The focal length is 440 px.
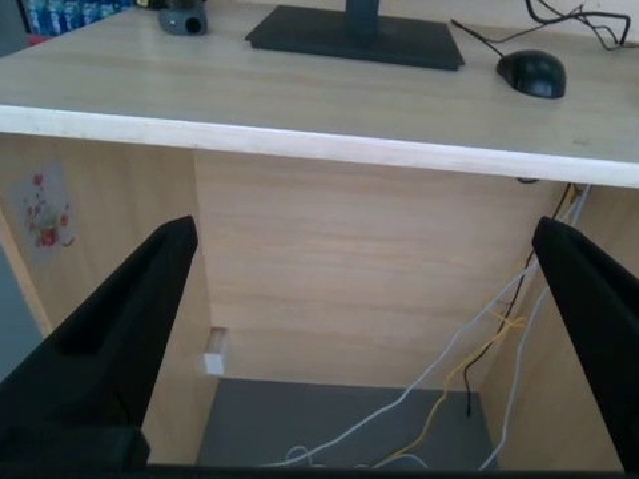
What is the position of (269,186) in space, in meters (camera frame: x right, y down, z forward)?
(-0.092, -0.095, 0.789)

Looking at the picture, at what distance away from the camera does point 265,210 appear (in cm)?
82.1

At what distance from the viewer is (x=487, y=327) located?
0.991 metres

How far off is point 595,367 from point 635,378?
0.049ft

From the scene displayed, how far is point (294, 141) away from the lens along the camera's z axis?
286mm

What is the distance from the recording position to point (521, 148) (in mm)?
289

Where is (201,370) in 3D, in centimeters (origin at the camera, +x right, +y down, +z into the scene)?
(-26.3, 29.2, 95.8)

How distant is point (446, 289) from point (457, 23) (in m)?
0.536

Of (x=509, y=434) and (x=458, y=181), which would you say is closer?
(x=458, y=181)

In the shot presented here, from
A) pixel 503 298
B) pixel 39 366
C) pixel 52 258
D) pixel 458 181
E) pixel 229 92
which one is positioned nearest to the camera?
pixel 39 366

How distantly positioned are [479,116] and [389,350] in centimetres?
82.9

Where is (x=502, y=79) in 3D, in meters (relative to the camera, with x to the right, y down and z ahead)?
(0.173, -0.152, 0.402)

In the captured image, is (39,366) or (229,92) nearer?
(39,366)

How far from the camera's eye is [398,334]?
1.026 meters

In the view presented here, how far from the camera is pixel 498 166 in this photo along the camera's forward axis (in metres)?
0.287

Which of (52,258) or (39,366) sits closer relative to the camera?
(39,366)

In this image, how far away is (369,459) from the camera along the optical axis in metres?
1.010

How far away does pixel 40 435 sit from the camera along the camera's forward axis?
0.064m

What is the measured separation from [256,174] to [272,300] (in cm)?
31.4

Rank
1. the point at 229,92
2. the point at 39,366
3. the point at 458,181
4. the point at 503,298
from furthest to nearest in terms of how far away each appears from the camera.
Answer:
1. the point at 503,298
2. the point at 458,181
3. the point at 229,92
4. the point at 39,366

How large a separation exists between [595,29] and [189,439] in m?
1.034

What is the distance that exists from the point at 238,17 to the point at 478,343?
2.868ft

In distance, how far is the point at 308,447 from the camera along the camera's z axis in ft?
3.336
